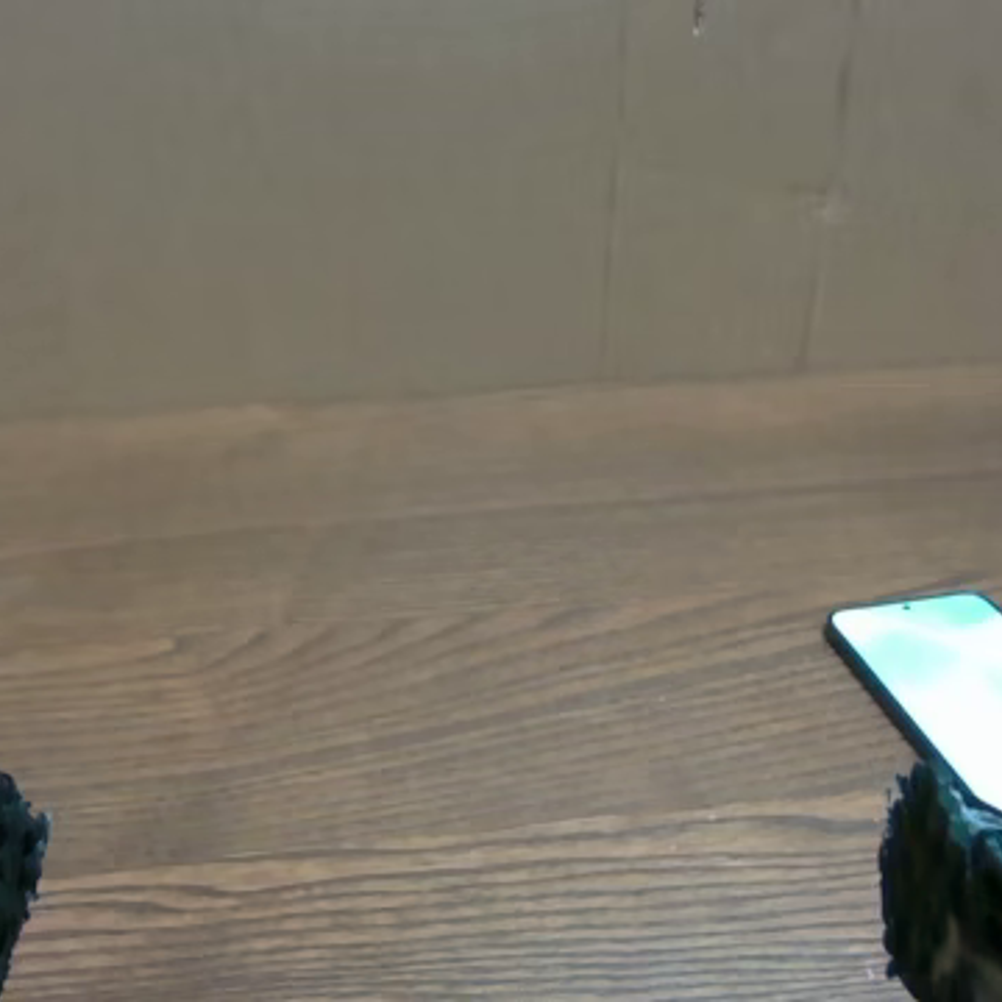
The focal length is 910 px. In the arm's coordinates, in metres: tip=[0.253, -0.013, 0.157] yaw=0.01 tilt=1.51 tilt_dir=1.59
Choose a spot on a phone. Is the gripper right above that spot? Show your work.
Phone: at (1000, 713)
Where the gripper would land: below the picture
Error right in the picture ≈ 0.194 m
Error up in the picture ≈ 0.186 m
Picture right, in the arm's axes = (cos(yaw), sin(yaw)) = (cos(0.01), sin(0.01)) = (1.000, 0.010)
Picture up, in the arm's axes = (-sin(yaw), cos(yaw)) = (-0.010, 1.000)
Move = error right × picture right + error up × picture up = 0.194 × (1.000, 0.010) + 0.186 × (-0.010, 1.000) = (0.192, 0.188) m
New position = tip + move = (0.253, -0.013) + (0.192, 0.188) = (0.445, 0.175) m
Length of the move = √(0.192² + 0.188²) = 0.269 m
Lined up (within 0.02 m)? 0.269 ≥ 0.02, so no
